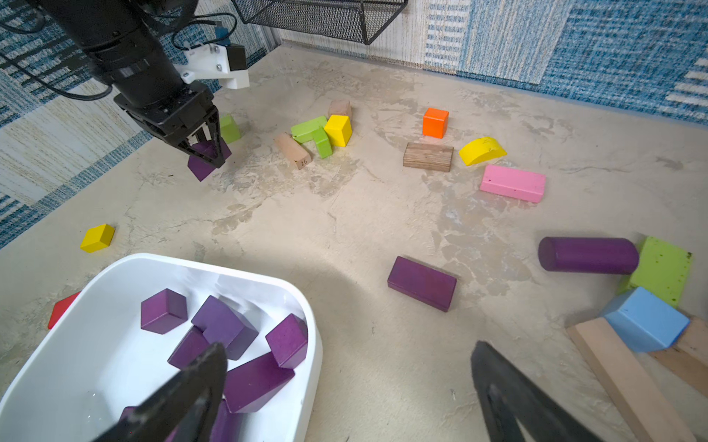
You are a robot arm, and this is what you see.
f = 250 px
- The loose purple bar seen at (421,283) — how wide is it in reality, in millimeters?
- 34 mm
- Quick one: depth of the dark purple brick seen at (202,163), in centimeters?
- 33.4 cm
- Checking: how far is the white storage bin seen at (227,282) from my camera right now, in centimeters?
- 23.7 cm
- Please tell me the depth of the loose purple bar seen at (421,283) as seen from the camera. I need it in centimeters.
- 23.8 cm
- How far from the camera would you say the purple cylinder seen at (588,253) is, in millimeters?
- 212 mm
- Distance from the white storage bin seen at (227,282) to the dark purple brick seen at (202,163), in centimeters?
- 17.8 cm
